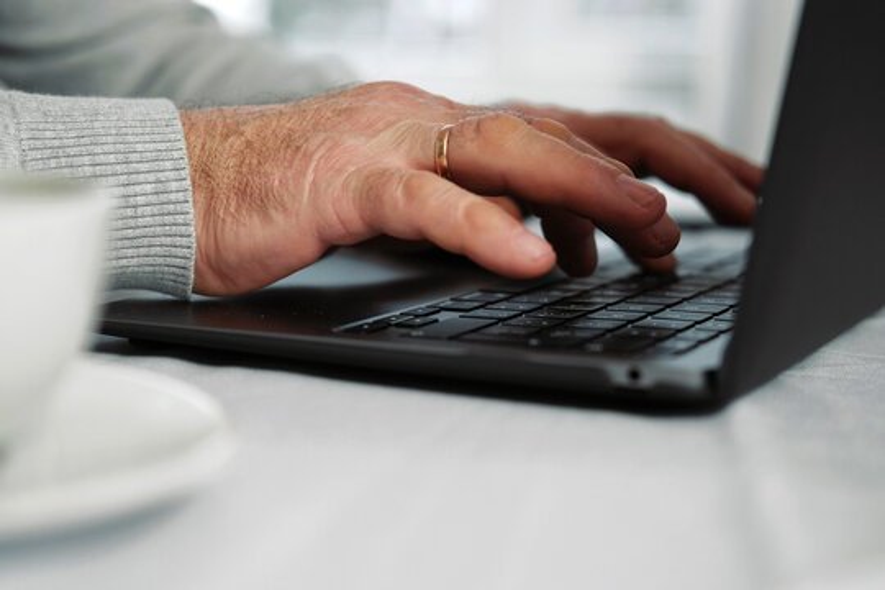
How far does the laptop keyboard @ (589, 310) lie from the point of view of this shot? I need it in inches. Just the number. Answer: 24.1
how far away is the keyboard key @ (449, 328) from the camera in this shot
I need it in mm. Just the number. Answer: 569
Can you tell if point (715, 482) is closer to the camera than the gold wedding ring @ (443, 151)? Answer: yes
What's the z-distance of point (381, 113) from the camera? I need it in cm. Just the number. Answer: 68.6
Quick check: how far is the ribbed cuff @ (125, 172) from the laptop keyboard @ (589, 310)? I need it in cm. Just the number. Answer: 19.3
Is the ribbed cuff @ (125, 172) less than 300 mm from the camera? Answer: no
